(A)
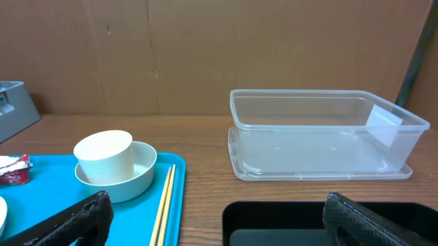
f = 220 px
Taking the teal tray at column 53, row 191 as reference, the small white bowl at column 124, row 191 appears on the right side in the photo.
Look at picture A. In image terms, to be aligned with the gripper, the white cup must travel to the right.
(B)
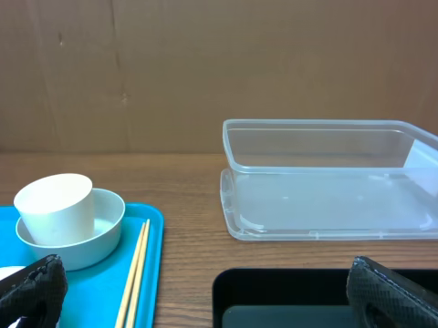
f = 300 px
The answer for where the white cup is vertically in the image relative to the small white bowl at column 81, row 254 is up.
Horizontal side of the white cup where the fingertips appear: right
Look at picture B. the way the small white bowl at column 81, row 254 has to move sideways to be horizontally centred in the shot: right.
